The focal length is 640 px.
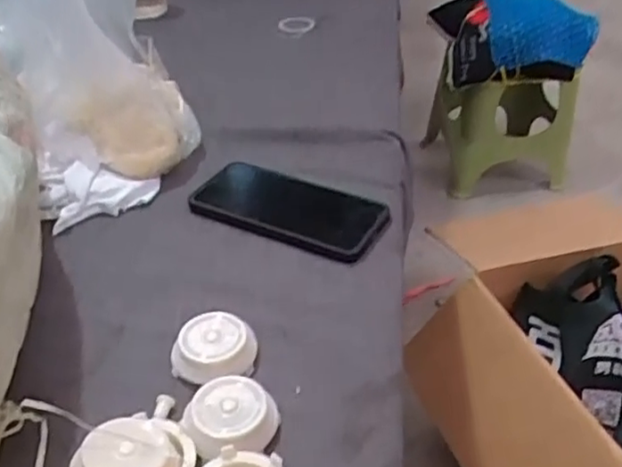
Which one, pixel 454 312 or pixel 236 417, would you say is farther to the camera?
pixel 454 312

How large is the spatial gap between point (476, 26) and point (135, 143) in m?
1.338

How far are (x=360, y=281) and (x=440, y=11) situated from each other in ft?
5.394

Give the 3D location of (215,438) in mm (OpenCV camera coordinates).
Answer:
(-53, 113, 352)

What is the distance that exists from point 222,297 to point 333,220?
0.398 ft

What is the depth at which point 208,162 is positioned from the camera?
2.089ft

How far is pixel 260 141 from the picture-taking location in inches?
25.36

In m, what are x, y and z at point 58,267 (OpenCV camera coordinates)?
(-0.197, 0.027, 0.496)

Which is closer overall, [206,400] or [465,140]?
[206,400]

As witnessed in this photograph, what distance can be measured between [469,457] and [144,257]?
2.089 ft

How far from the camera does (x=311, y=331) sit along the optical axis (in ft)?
1.479

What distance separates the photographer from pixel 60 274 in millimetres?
486

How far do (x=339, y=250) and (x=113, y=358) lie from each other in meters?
0.188

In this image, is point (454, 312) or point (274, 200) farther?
point (454, 312)

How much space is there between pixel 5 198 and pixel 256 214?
8.89 inches

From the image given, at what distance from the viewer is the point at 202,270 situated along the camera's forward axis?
490 mm

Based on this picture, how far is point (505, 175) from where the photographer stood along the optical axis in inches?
84.40

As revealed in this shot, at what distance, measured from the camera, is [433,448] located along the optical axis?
1.189 meters

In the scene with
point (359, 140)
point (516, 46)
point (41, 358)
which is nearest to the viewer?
point (41, 358)

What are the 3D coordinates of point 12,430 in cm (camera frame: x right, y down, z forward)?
(-15.2, 10.0, 32.5)

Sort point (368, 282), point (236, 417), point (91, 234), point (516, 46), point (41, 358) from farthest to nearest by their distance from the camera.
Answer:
1. point (516, 46)
2. point (91, 234)
3. point (368, 282)
4. point (41, 358)
5. point (236, 417)

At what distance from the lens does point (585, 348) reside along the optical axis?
1.020 metres

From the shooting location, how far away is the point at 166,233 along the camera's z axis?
534mm
